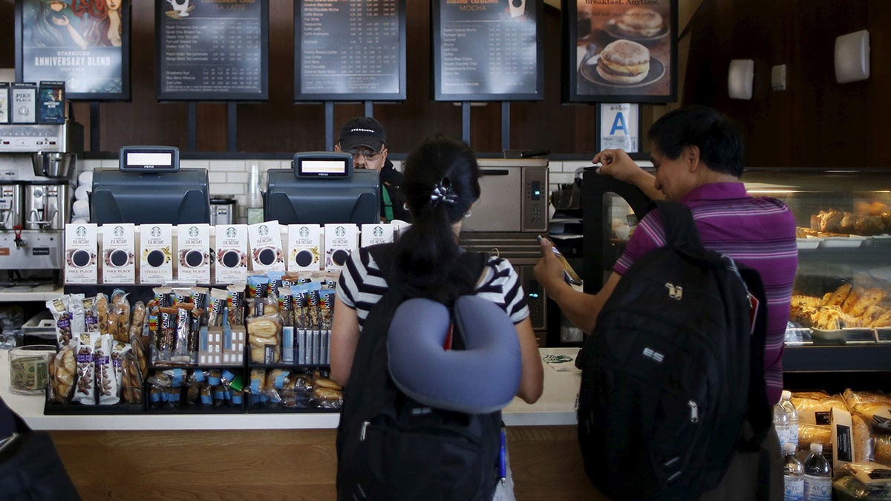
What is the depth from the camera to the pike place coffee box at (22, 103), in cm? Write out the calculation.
Opposite edges: (23, 82), (23, 124)
True size across the view ~ 22.3 cm
Size in the image = 124 - 82 = 42 px
Focal length ~ 820 px
Distance from the camera = focal length * true size / size in the image = 820 * 22.3 / 42 = 435.4 cm
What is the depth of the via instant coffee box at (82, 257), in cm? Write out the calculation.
Opposite edges: (81, 223), (81, 284)
True size across the view ~ 15.5 cm
Size in the image = 284 - 223 = 61 px
Distance from the camera = focal length * true size / size in the image = 820 * 15.5 / 61 = 208.4 cm
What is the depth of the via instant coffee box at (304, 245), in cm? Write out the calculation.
Opposite edges: (304, 224), (304, 271)
True size across the view ~ 12.7 cm
Size in the image = 271 - 224 = 47 px
Distance from the camera = focal length * true size / size in the image = 820 * 12.7 / 47 = 221.6 cm
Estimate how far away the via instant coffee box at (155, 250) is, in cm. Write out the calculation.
Opposite edges: (156, 224), (155, 284)
True size across the view ~ 15.6 cm
Size in the image = sqrt((156 - 155)**2 + (284 - 224)**2) = 60 px
Distance from the camera = focal length * true size / size in the image = 820 * 15.6 / 60 = 213.2 cm
